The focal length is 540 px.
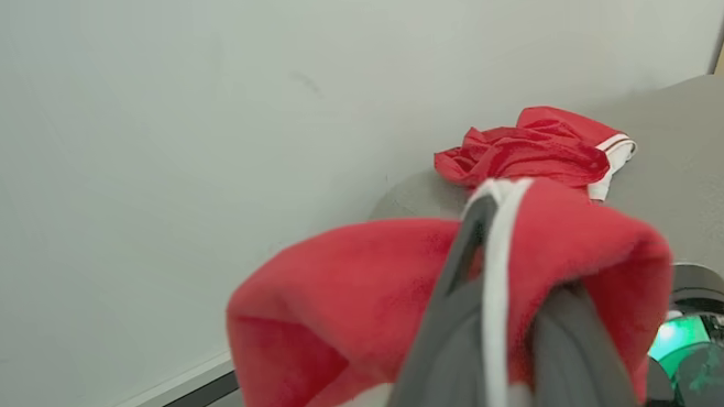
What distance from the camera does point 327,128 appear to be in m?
0.73

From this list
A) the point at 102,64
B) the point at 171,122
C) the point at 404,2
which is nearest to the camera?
the point at 102,64

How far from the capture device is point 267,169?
706 millimetres

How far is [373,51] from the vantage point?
28.23 inches

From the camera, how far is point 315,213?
0.78 metres

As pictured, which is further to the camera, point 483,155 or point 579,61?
point 579,61

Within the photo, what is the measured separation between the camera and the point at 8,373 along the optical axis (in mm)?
632

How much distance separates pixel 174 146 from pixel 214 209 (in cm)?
9.2

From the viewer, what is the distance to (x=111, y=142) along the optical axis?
0.59 m

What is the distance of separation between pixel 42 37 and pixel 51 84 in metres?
0.04

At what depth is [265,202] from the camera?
725mm

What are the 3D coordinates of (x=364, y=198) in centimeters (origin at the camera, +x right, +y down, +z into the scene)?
(0.7, -0.8, 81.8)

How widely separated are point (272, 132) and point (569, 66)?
2.009ft

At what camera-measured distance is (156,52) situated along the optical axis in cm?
57.7

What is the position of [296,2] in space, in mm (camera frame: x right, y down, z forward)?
(-72, -230, 632)

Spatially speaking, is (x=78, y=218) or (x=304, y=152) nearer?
(x=78, y=218)

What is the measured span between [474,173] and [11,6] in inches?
17.98

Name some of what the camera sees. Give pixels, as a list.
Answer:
- garment (339,299)
